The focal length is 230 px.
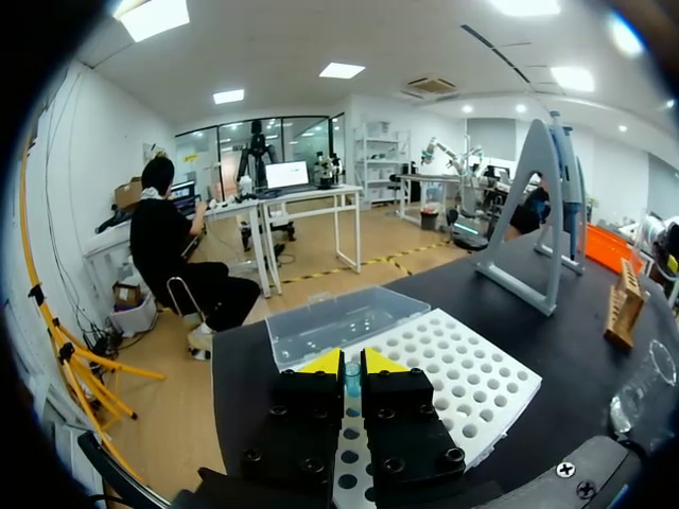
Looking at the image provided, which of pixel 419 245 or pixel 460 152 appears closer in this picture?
pixel 419 245

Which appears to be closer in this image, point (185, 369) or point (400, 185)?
point (185, 369)

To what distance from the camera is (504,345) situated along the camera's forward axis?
0.203 m

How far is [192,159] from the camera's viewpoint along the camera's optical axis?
3.945 meters

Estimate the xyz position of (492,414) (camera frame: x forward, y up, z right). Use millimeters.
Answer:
(77, -74, 71)

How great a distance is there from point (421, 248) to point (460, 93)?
3.572 meters

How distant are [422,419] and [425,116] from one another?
6101 mm

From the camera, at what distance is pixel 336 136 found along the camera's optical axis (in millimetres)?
5127

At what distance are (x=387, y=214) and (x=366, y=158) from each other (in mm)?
1395

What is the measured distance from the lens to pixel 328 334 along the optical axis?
0.734 feet

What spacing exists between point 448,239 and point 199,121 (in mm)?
5817

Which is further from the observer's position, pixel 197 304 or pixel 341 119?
pixel 341 119

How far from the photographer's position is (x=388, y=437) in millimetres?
56

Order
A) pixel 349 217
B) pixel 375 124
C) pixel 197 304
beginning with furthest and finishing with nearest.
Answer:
pixel 375 124 → pixel 349 217 → pixel 197 304

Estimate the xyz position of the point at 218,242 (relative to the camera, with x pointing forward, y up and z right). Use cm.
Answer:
(299.1, 35.2, -201.2)

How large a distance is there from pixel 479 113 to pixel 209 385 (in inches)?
264.47

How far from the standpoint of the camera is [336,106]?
14.685 feet

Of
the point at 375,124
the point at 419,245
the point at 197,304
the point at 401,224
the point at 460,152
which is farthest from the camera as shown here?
the point at 460,152

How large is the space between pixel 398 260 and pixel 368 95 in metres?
3.924

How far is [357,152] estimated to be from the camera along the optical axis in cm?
437.4

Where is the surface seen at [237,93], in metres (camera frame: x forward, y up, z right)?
(2.890, 3.216, -2.124)

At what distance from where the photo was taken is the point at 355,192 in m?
1.674

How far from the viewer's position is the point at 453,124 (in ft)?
15.999
